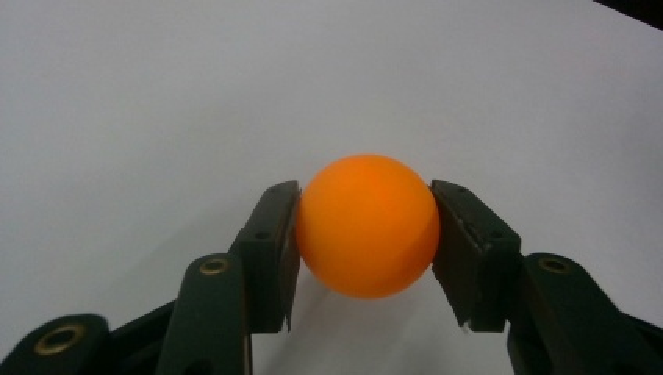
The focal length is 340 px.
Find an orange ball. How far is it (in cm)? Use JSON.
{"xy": [366, 224], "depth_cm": 7.0}
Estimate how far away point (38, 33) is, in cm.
18.8
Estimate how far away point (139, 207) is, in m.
0.141
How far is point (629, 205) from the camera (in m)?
0.177
